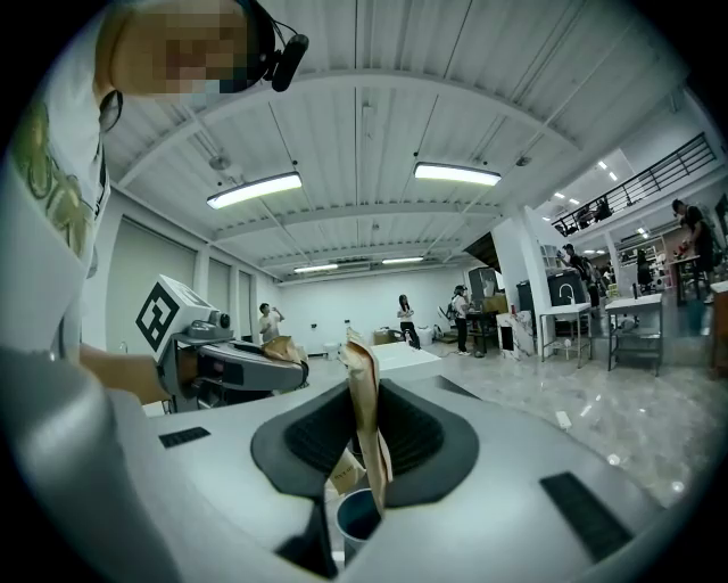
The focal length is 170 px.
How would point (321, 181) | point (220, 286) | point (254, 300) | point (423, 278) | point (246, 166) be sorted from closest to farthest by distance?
point (246, 166), point (321, 181), point (220, 286), point (254, 300), point (423, 278)

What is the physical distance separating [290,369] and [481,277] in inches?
212.29

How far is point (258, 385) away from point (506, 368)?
11.126 ft

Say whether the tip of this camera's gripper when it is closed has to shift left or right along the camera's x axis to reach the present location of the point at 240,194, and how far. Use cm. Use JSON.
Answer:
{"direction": "left", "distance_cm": 147.2}

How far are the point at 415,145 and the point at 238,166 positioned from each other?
6.586ft

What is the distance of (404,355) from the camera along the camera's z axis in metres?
2.23

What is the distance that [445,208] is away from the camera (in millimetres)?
2875

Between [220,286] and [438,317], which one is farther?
[438,317]

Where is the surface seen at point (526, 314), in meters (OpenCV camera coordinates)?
(2.873, 0.366, 2.444)

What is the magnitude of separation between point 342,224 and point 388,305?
2.65 meters

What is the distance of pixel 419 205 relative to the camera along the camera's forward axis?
2841 millimetres

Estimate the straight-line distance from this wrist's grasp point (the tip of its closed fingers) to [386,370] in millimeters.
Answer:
1816

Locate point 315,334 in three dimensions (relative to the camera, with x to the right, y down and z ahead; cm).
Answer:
(-148.8, 115.3, 482.4)

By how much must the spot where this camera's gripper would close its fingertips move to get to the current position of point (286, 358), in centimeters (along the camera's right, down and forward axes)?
(-7.9, 1.5, 6.1)

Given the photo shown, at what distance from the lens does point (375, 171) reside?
2054 millimetres

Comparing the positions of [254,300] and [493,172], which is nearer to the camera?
[493,172]

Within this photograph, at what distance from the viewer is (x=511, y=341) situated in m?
2.54

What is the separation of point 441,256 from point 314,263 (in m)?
3.79

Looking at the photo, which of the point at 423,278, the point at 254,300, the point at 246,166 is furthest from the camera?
the point at 423,278

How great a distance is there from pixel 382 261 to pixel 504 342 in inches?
137.27

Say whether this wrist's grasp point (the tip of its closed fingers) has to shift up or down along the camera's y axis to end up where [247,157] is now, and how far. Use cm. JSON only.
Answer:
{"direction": "up", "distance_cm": 163.1}

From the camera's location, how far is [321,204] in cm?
260.9

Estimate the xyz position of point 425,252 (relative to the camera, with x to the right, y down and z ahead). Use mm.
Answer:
(1647, -1179, 4586)

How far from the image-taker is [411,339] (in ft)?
8.93

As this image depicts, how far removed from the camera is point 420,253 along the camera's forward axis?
4.75 m

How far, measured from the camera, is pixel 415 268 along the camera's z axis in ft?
16.33
